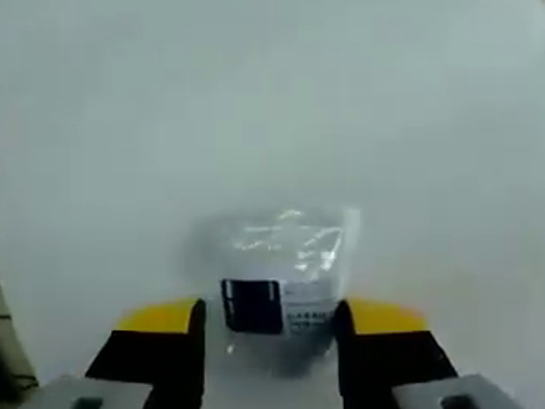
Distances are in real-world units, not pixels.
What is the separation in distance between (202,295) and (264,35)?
10.7cm

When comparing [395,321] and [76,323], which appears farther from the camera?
[76,323]

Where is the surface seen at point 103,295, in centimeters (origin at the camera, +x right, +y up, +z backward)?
(-6.8, -3.9, -12.7)

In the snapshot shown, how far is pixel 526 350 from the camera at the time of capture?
12.3cm

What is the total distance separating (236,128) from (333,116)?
0.038 m

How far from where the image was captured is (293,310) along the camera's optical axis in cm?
10.3

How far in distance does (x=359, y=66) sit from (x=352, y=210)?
0.059m

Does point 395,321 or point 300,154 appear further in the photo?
point 300,154

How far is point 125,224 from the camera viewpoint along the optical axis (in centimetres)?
12.9

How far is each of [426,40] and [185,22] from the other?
0.356ft

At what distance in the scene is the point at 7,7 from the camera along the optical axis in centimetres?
13.6

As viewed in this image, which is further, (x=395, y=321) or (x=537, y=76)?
(x=537, y=76)

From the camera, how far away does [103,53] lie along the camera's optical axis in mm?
133

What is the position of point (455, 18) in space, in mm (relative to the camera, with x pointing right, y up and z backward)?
(89, 85, -132)

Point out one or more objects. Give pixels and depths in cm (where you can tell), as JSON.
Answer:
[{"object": "clear packet", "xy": [277, 280]}, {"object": "white table", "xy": [285, 0], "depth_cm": 13.3}]

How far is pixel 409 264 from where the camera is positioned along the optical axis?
12.7cm

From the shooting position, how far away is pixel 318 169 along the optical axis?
0.129 metres

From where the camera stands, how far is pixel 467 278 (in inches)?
4.97
